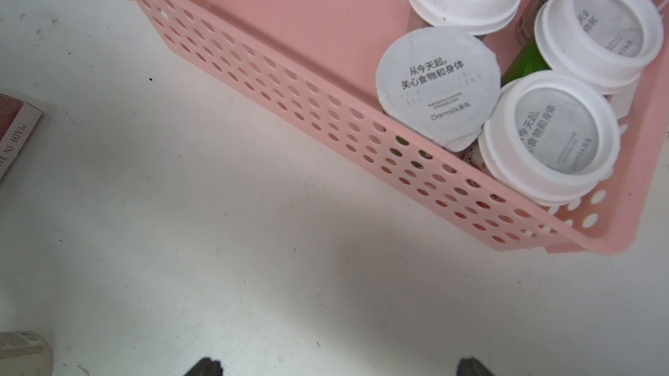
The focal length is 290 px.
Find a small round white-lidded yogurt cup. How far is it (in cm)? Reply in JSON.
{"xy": [438, 71], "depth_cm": 17.6}
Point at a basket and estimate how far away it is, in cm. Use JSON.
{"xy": [288, 22], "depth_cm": 25.9}
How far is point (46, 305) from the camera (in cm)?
19.7
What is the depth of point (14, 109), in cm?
21.2
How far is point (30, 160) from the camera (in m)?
0.219
